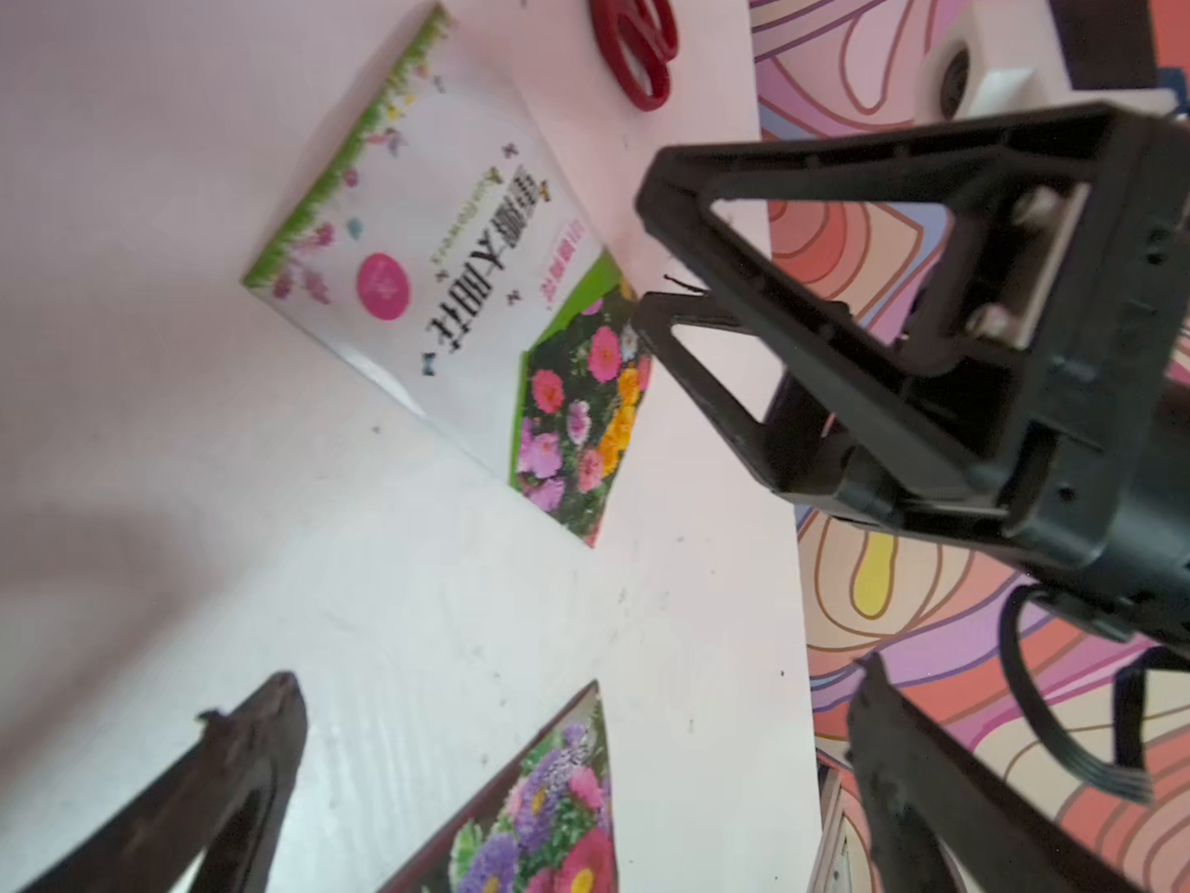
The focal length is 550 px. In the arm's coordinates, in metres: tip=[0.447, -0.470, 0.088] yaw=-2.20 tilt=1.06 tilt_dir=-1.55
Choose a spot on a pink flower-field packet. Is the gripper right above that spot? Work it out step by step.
Pink flower-field packet: pixel (436, 260)
Where the gripper would land: (347, 631)
Offset right in the image ~ 0.024 m
Offset up in the image ~ 0.091 m
Image right, in the arm's axes = (cos(yaw), sin(yaw)) = (cos(-2.20), sin(-2.20)) = (-0.589, -0.808)
Image up, in the arm's axes = (-sin(yaw), cos(yaw)) = (0.808, -0.589)
Move = offset right * image right + offset up * image up = 0.024 * (-0.589, -0.808) + 0.091 * (0.808, -0.589) = (0.059, -0.073) m
Goal = tip + move = (0.447, -0.470) + (0.059, -0.073) = (0.506, -0.543) m
Distance to move = sqrt(0.059**2 + (-0.073)**2) = 0.094 m
Lined up (within 0.02 m)? 0.094 >= 0.02, so no
